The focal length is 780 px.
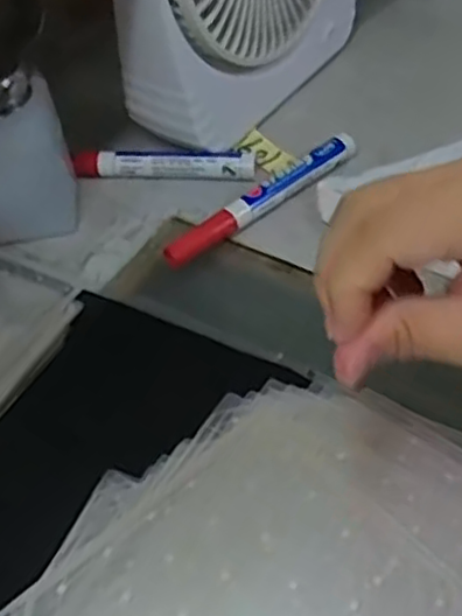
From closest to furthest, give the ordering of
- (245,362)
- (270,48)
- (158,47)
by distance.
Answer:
(245,362) → (158,47) → (270,48)

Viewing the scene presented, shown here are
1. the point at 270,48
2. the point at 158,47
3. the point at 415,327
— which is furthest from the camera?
the point at 270,48

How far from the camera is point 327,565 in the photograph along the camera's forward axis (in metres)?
0.273

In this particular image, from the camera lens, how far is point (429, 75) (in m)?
0.544

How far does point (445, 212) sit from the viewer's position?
0.243 metres

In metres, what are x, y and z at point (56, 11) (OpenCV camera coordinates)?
(-0.155, -0.264, 0.685)

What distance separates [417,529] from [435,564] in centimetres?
1.4

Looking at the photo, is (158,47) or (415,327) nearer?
(415,327)

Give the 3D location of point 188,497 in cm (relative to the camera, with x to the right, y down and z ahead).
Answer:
(-1.5, 7.0, 29.9)

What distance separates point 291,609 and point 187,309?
0.596 feet

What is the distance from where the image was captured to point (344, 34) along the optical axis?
558mm

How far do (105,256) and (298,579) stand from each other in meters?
0.236

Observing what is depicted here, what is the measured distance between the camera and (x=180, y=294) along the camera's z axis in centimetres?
41.9

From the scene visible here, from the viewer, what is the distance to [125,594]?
275mm

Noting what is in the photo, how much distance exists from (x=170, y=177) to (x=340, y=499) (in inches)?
10.18

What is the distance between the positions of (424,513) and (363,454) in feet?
0.103

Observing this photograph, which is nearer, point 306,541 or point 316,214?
point 306,541

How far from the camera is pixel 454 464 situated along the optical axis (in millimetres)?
297

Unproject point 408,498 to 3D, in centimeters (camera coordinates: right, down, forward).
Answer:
(6.6, 7.0, 28.9)

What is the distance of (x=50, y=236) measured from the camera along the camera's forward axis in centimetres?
45.9

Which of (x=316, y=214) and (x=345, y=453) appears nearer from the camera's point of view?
(x=345, y=453)

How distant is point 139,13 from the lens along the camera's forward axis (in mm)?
425

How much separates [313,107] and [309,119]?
0.012m
